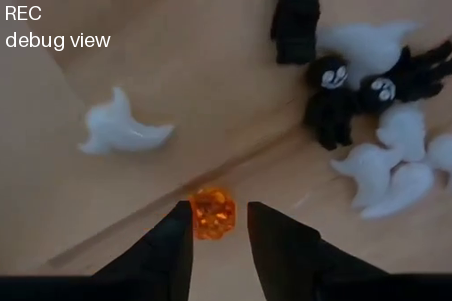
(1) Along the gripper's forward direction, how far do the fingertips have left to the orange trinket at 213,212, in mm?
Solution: 10 millimeters
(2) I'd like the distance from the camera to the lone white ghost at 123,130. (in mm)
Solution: 111 millimeters
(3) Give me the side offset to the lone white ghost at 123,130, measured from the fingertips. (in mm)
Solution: Left by 39 millimeters
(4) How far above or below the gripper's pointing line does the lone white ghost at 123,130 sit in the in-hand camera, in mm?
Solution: Up by 29 millimeters
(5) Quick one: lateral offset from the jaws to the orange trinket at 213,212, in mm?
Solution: Left by 4 millimeters
